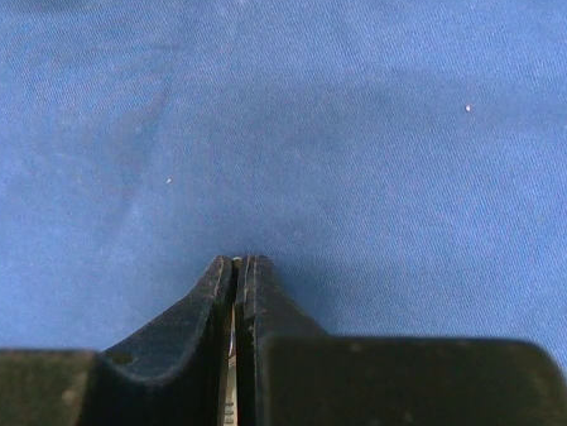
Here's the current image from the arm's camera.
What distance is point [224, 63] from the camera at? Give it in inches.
5.4 inches.
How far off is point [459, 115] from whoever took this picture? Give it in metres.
Looks like 0.134 metres.
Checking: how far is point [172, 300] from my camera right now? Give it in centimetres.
About 15.3 centimetres.
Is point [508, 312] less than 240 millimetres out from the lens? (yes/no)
Yes
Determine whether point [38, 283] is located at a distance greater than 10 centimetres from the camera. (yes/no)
Yes
